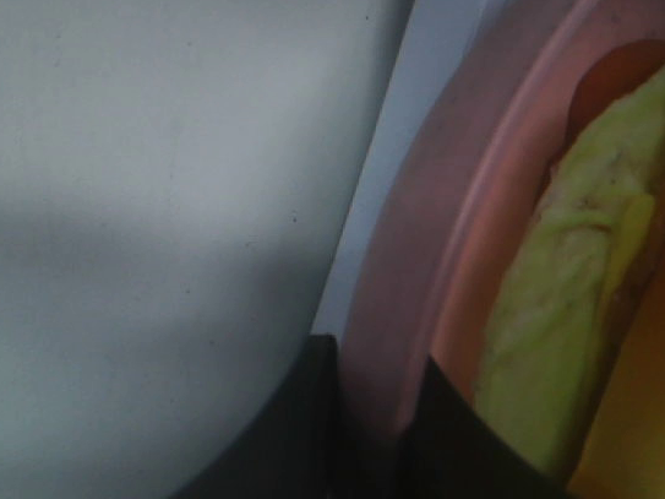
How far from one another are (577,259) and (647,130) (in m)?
0.029

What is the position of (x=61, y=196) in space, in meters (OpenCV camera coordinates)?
(-0.067, -0.013, 0.156)

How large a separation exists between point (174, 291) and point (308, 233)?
4.4 centimetres

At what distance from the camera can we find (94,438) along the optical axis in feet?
0.574

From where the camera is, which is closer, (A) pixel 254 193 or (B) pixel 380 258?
(B) pixel 380 258

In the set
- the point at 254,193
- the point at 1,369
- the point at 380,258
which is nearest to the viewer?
the point at 380,258

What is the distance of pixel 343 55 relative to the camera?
18.4cm

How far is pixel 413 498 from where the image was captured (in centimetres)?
8.0

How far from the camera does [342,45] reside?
7.20 inches

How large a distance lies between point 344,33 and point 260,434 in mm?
135

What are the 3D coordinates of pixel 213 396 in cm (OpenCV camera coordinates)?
(-3.6, 4.4, 19.0)

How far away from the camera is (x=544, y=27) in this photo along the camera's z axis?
0.280 feet

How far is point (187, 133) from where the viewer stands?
0.167 m

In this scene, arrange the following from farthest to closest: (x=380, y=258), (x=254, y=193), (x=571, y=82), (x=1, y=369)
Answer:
(x=254, y=193)
(x=1, y=369)
(x=571, y=82)
(x=380, y=258)

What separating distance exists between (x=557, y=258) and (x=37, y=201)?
12.2cm

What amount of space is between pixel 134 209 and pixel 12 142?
0.105 feet

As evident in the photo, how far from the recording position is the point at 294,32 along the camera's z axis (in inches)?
6.88

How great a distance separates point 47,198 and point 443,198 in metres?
0.111

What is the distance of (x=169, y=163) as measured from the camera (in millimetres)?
166

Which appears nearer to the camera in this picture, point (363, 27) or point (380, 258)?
point (380, 258)

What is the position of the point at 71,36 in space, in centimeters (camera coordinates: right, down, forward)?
(-6.2, -5.1, 14.8)

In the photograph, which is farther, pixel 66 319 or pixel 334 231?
pixel 334 231

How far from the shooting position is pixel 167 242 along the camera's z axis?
0.172 metres
